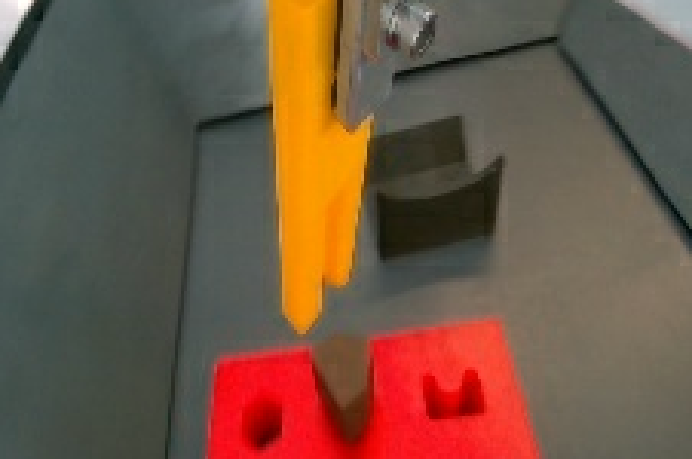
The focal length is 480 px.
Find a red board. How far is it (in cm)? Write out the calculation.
Pixel: (448, 402)
Opposite edges: (209, 440), (534, 440)
Apparent size = 534 - 209 = 325 px
Actual size ≈ 22.9 cm
Depth = focal length × actual size / apparent size = 480 × 22.9 / 325 = 33.8 cm
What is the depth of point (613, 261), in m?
0.445
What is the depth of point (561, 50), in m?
0.634
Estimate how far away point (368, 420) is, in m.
0.338
